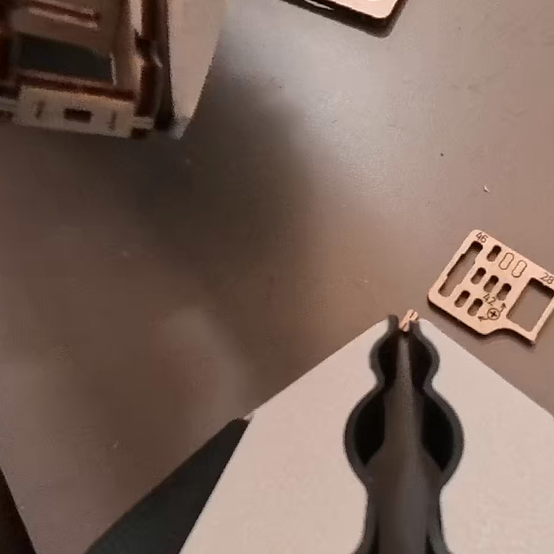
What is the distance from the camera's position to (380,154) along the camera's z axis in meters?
0.178

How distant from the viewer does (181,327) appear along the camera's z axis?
16.7cm

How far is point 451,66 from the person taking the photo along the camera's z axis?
0.613 ft

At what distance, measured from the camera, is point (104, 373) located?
166mm

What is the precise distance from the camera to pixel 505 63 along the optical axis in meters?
0.183

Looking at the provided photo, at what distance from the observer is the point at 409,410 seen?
0.463 feet

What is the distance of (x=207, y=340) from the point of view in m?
0.163

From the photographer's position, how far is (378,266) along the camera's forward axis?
0.162m

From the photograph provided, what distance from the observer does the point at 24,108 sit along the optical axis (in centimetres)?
9.0
